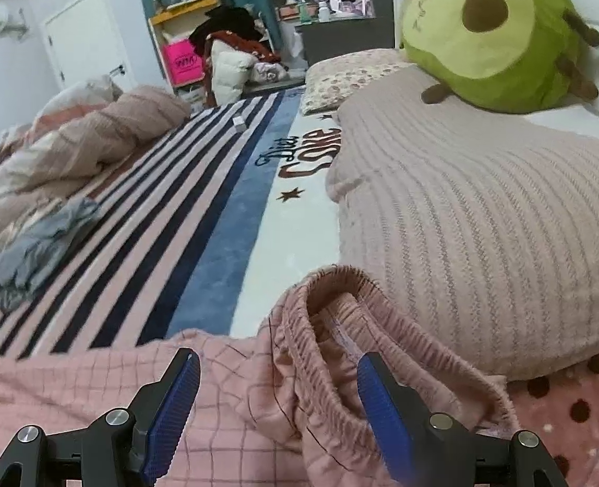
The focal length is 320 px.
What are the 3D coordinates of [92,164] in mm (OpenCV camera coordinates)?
(-609, -253, 795)

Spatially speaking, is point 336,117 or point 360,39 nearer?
point 336,117

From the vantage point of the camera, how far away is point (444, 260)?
0.573 feet

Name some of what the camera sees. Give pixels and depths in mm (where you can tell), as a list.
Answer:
- crumpled grey garment [37,252]: 412 mm
- green plush toy [496,33]
- bed [276,242]: 365 mm
- ribbed beige pillow [506,242]: 164 mm

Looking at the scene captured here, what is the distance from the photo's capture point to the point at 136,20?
2.278 m

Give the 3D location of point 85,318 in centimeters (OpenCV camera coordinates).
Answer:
(-25.7, 8.5, 31.8)

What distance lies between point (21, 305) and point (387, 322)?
0.538 m

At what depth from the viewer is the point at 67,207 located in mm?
507

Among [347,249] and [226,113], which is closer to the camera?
[347,249]

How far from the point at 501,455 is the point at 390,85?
0.601 metres

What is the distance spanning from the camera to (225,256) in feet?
1.205

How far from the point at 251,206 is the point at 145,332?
0.779 ft

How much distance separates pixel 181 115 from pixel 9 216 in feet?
2.358

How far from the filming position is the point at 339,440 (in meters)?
0.115

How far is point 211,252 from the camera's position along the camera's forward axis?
38.1cm

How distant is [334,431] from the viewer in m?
0.117

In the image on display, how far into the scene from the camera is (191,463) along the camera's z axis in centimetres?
13.4

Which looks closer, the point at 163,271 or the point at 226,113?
the point at 163,271
